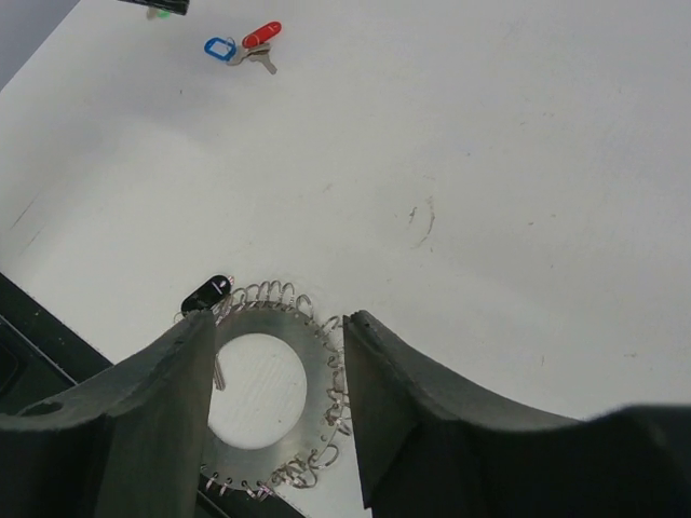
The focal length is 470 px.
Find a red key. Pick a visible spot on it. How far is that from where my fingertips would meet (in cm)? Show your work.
Where the fingertips would meet: at (278, 318), depth ≈ 14.9 cm
Red key: at (270, 29), depth ≈ 51.4 cm
Ahead = object depth − fingertip depth = 51.4 − 14.9 = 36.5 cm
Right of the fingertips ≈ -1.2 cm
Down from the fingertips ≈ -27.7 cm
Straight-line distance = √(ahead² + right² + down²) = √(36.5² + (-1.2)² + (-27.7)²) = 45.8 cm
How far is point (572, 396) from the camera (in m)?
0.290
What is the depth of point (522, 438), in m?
0.042
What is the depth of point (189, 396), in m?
0.108
